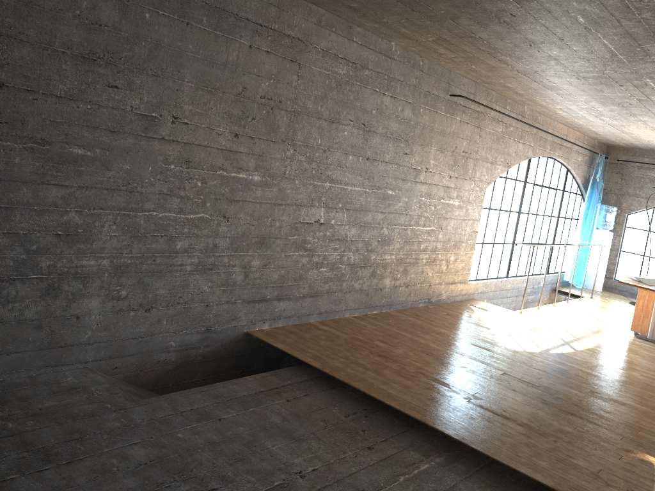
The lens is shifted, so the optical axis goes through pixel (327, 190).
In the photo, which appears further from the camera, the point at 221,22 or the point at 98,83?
the point at 221,22

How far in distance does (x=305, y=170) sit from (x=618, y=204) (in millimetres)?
7514

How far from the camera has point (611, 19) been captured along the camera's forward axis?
3416 millimetres

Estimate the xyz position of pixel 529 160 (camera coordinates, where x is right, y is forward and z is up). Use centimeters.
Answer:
(279, 779, 41)

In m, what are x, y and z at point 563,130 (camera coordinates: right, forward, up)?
(3.51, 8.38, 0.89)

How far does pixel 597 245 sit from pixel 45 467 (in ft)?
27.4

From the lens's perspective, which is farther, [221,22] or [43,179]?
[221,22]

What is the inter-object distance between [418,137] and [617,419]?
292 cm

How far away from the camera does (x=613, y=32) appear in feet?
12.0

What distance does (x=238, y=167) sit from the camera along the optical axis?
397cm

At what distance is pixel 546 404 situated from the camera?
12.6ft

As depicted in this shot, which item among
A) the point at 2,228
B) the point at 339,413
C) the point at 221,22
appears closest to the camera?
the point at 2,228

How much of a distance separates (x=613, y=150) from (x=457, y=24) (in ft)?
23.5

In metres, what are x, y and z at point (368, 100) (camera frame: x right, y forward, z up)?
(0.36, 4.91, 0.79)

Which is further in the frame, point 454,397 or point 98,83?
point 454,397

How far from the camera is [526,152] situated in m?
7.52

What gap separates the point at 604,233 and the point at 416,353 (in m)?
6.57

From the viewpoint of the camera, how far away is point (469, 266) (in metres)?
6.85

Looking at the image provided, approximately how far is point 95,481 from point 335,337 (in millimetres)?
2434

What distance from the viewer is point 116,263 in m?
3.40

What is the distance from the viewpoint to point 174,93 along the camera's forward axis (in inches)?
138

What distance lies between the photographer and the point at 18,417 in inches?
106

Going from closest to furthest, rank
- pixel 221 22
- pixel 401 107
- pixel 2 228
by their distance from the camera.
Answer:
pixel 2 228, pixel 221 22, pixel 401 107
